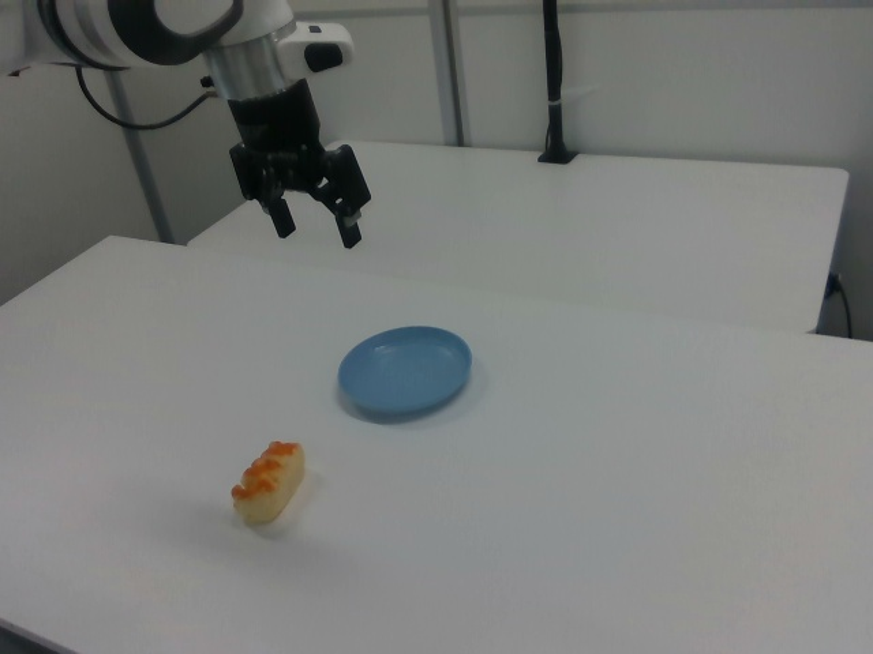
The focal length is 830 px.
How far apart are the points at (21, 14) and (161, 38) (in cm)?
13.0
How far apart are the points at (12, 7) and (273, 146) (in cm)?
23.0
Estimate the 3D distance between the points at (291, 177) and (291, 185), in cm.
2.2
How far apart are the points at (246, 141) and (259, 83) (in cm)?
6.7
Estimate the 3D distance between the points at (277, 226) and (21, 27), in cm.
29.7
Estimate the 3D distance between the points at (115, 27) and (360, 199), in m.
0.262
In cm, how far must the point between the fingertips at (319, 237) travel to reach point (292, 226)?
4.3
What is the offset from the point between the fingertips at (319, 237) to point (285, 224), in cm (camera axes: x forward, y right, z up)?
1.6, -3.8, 1.6
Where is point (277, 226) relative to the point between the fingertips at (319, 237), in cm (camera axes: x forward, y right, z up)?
0.9, -4.6, 1.2
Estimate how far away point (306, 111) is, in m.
0.762
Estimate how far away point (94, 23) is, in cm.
62.3
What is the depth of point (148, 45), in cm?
62.3
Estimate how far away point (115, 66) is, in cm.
67.4
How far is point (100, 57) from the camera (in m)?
0.661
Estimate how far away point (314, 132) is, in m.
0.774
